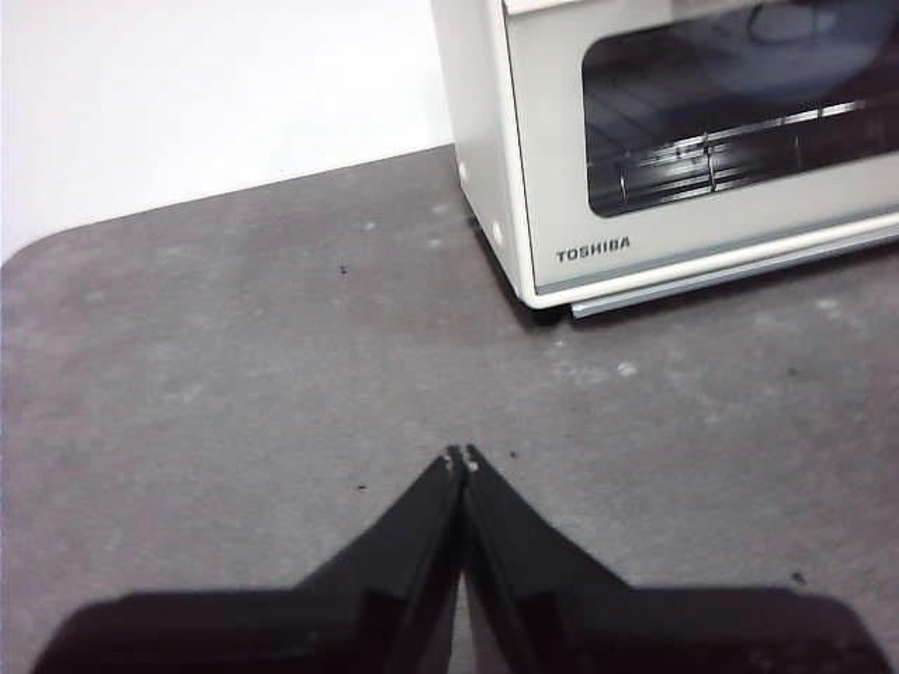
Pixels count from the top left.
Operator: From where the fingers are now, what move reaches the cream Toshiba oven at <653, 148>? Give all three directions.
Robot: Right: 9.7 cm; up: 4.8 cm; forward: 23.1 cm.
